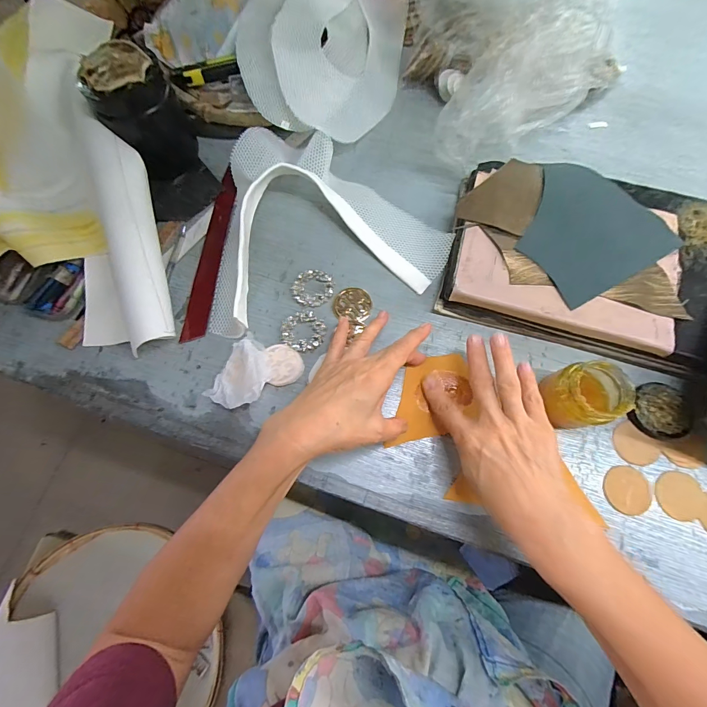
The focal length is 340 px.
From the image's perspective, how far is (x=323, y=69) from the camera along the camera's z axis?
0.454 metres

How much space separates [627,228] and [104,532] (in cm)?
82.0

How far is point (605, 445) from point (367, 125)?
19.56 inches

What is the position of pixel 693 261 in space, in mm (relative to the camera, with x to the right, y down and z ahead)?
(363, -98, 386)

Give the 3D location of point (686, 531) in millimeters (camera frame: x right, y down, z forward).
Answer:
(320, 172, 339)

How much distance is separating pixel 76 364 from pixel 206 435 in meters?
0.179

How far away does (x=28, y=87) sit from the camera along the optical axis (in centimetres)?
42.7

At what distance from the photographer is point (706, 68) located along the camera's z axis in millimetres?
539

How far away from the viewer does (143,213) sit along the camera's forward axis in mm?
395

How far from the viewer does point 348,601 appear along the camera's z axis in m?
0.389

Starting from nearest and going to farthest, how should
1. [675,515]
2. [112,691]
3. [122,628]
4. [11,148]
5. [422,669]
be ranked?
[112,691] → [122,628] → [422,669] → [675,515] → [11,148]

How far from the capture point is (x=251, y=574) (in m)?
0.444

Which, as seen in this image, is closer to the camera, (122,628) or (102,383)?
(122,628)

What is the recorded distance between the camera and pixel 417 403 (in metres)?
0.376

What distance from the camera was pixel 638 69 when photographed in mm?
544

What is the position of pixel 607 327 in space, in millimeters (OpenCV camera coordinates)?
(258, -26, 363)

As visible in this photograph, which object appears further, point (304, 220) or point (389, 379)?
point (304, 220)

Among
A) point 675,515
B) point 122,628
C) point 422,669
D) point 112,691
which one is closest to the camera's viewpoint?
point 112,691

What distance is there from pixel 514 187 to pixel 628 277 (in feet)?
0.513

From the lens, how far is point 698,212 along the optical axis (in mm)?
405

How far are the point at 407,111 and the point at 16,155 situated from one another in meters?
0.513

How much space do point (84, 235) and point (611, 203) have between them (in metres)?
0.624
